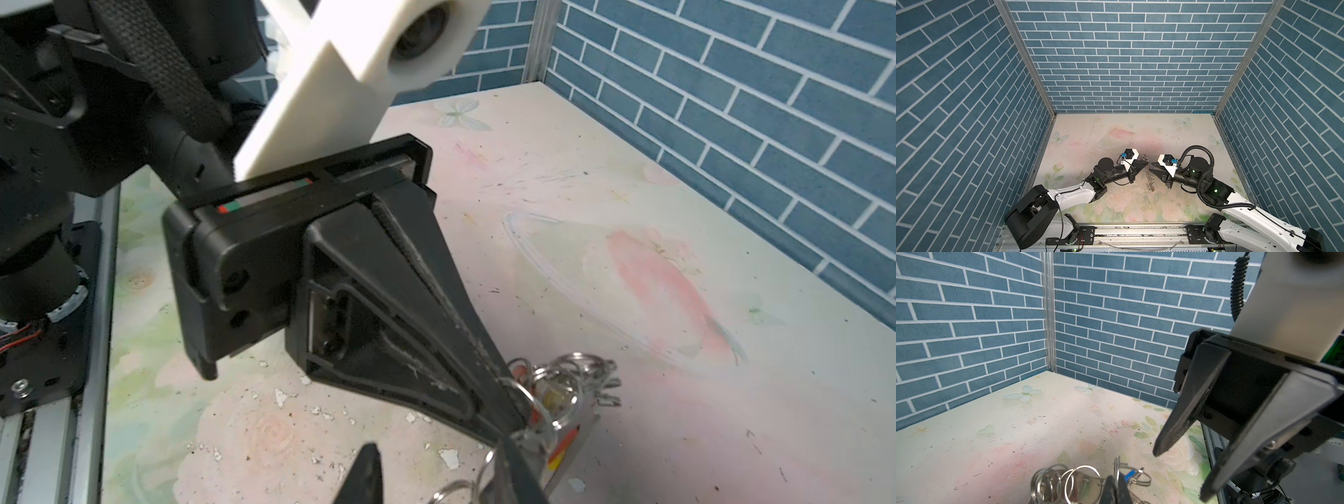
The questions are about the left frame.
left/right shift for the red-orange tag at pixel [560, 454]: Right 4 cm.
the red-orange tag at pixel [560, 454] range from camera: 12 cm.
